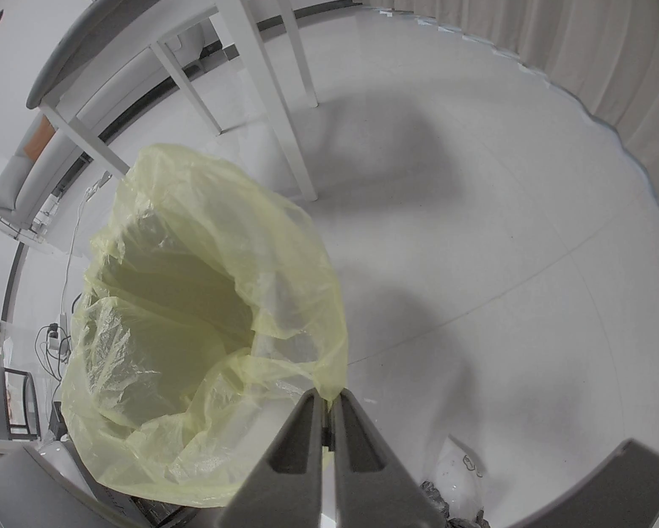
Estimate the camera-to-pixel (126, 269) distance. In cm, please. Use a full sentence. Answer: The estimated depth of pixel (126, 269) from the camera is 15.8cm.
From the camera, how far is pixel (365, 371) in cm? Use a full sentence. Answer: Seen from the camera, pixel (365, 371) lies at a depth of 29.9cm.
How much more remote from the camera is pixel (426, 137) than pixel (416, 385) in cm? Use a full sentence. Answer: Measured from the camera, pixel (426, 137) sits behind pixel (416, 385) by 17.2cm.
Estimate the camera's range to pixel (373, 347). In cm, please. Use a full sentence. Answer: In this image, the depth of pixel (373, 347) is roughly 31.1cm.
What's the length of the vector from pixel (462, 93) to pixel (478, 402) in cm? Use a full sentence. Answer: The 3D distance between pixel (462, 93) and pixel (478, 402) comes to 79.3cm.
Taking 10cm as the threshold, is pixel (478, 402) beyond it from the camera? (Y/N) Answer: Y
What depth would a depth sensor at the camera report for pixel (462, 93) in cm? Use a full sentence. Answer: The range from the camera to pixel (462, 93) is 50.9cm.
